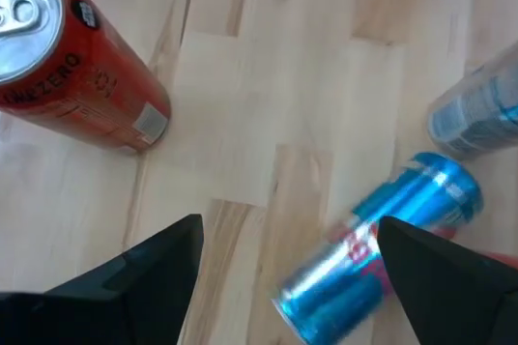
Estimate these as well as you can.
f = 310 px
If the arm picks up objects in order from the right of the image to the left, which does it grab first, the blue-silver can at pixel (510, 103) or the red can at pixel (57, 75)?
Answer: The blue-silver can.
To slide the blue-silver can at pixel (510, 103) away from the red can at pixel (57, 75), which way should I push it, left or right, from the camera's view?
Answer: Right.
